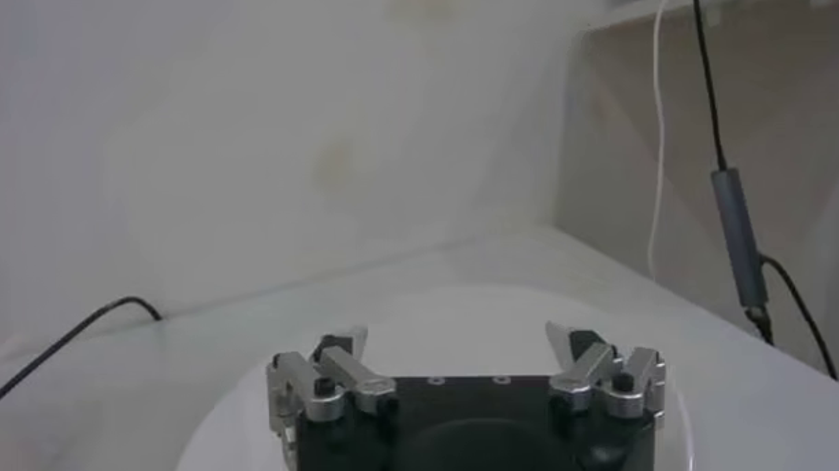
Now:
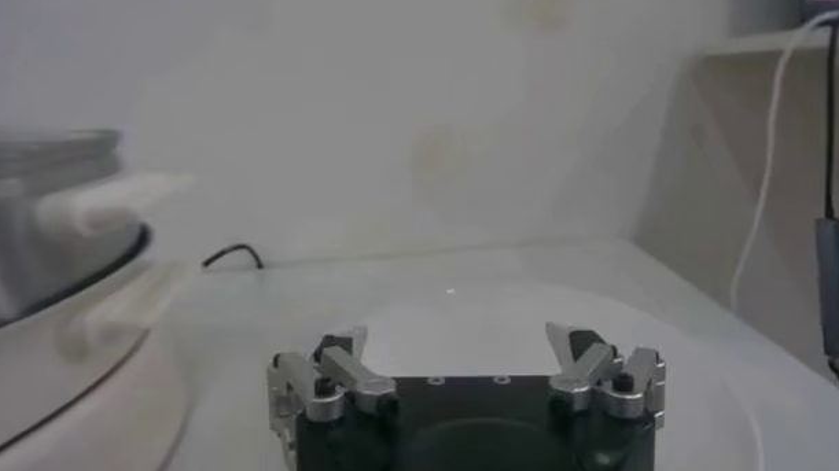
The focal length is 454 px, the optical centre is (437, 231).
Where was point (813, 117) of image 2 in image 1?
[695, 79]
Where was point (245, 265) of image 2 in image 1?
[135, 320]
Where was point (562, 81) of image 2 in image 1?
[453, 72]
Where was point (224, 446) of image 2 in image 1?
out of view
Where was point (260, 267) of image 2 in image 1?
[156, 318]
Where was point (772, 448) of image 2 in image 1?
[706, 413]
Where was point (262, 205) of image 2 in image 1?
[145, 249]
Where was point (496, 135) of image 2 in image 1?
[394, 136]
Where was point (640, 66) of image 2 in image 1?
[528, 48]
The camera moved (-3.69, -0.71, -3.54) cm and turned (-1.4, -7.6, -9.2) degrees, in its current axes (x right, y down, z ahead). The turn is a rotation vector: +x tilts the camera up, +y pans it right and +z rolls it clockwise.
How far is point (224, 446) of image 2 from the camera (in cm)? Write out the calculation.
Match in image 1: out of view, so can't triangulate
Depth ≈ 32.9 cm
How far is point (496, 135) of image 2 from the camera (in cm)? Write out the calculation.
Match in image 1: (394, 136)
Lens distortion: small
Without the rotation = (394, 136) rotated by (1.4, 7.6, 9.2) degrees = (471, 124)
Shift in x = 471 - 496 = -25 px
Pixels from centre = 471 - 437 = 34 px
Depth = (focal length * move right - pixels from centre * move ahead) / shift = (454 * (-3.69) - 34 * (-3.54)) / (-25) = (-1675.26 - (-120.36)) / (-25) = -1554.9 / (-25) = 62.2 cm
